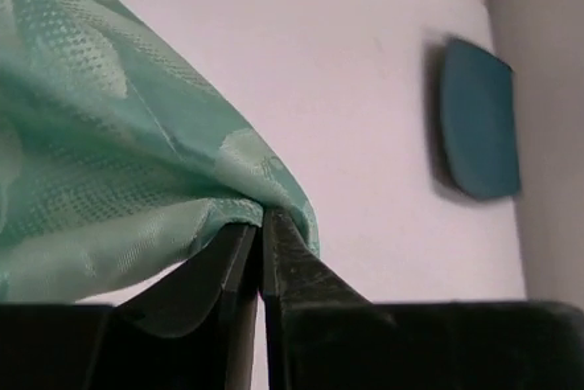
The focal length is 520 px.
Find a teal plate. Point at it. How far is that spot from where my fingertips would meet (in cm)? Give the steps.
Where the fingertips would meet: pixel (259, 217), depth: about 14.9 cm
Teal plate: pixel (477, 120), depth: about 57.8 cm
Forward = object depth - fingertip depth = 57.8 - 14.9 = 42.9 cm
Right of the fingertips: about 22.8 cm
Down from the fingertips: about -6.1 cm
Total distance = sqrt(forward^2 + right^2 + down^2) = sqrt(42.9^2 + 22.8^2 + (-6.1)^2) = 49.0 cm
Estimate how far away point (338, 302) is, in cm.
7.8
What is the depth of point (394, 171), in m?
0.485
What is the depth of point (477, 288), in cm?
57.7
